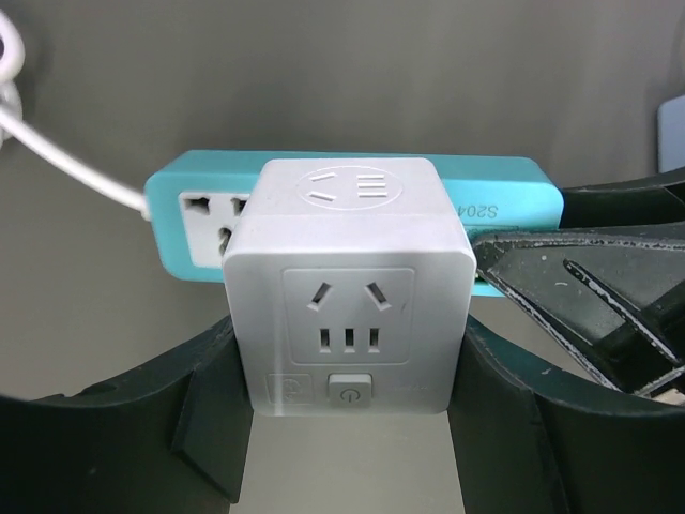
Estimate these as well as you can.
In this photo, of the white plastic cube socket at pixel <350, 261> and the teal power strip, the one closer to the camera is the white plastic cube socket.
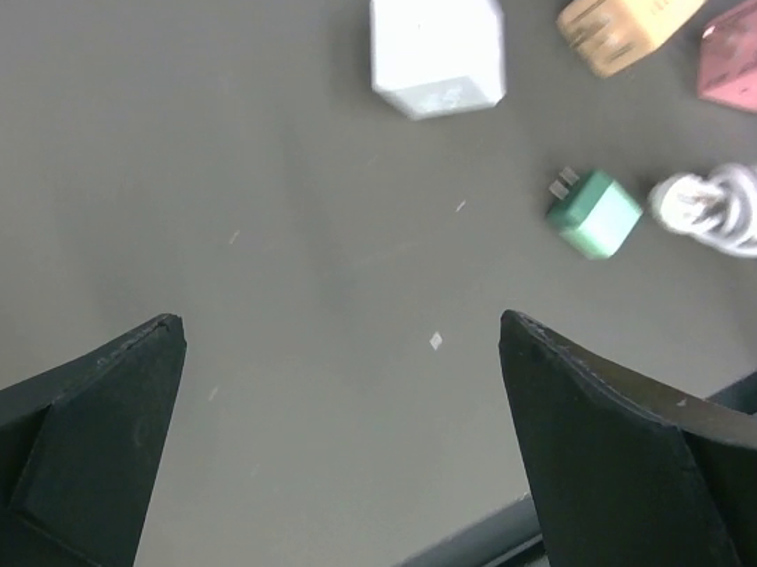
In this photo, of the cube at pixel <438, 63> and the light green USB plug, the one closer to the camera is the cube.
